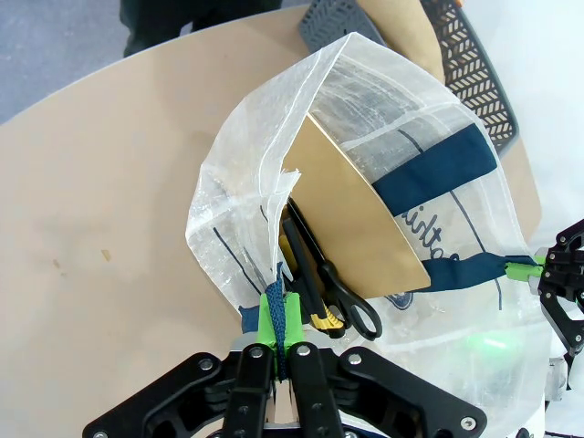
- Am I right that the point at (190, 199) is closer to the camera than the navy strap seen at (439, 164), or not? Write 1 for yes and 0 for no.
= 0
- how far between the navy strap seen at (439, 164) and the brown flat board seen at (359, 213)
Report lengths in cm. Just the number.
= 7.8
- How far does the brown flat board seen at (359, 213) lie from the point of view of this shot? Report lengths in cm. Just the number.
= 27.0
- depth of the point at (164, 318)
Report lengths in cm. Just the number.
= 32.7
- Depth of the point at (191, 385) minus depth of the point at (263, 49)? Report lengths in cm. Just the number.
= -30.0
